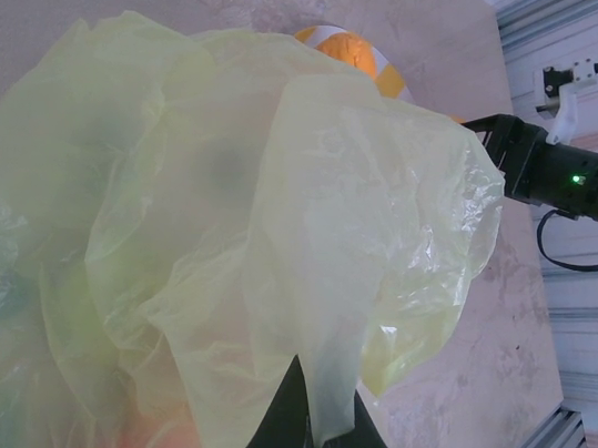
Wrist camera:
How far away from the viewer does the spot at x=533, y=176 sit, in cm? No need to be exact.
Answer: ~38 cm.
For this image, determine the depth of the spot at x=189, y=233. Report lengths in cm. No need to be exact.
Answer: ~27 cm.
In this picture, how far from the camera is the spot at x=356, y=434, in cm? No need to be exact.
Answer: ~6 cm.
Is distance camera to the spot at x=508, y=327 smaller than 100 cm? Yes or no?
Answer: Yes.
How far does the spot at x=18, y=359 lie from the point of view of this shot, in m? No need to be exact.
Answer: ~0.23 m.
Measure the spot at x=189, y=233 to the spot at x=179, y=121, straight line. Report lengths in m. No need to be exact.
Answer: ~0.08 m.
